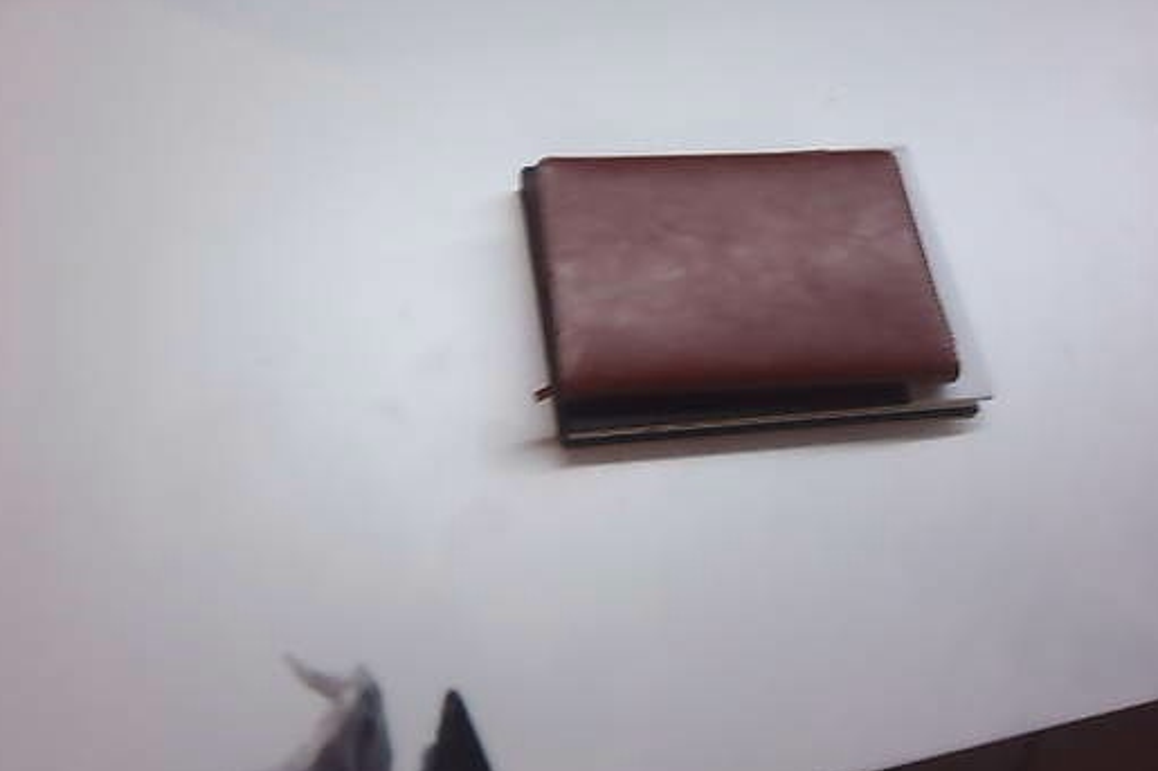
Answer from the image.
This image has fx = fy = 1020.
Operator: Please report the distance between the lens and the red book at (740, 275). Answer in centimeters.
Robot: 57.0cm
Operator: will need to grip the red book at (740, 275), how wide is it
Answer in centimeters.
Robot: 22.3cm
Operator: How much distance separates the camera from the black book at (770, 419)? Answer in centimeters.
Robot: 56.1cm
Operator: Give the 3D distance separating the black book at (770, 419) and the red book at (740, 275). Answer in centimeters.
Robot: 8.1cm
